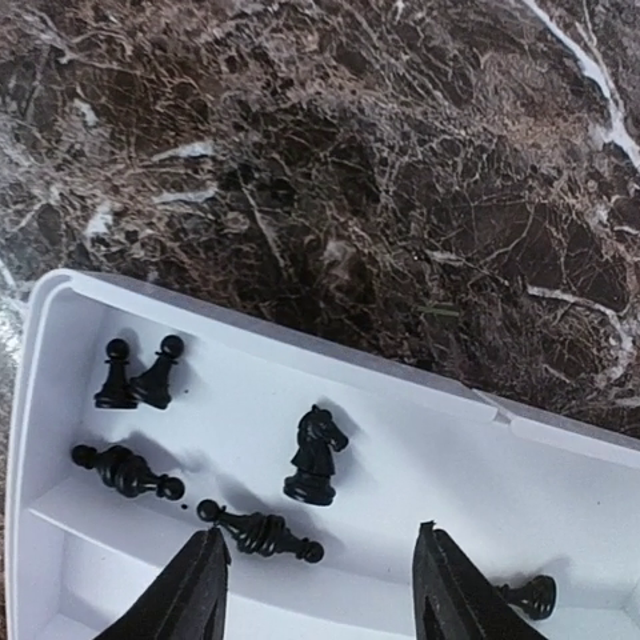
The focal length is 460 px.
Looking down the gripper's axis, how far ahead of the tips is the black pawn at (260,534)? No need to be exact. Spell it out. four centimetres
How far away from the fingertips is the white tray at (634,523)? No need to be exact. Spell it out. fifteen centimetres
Determine if the black pawn at (260,534) is positioned left of the end effector. yes
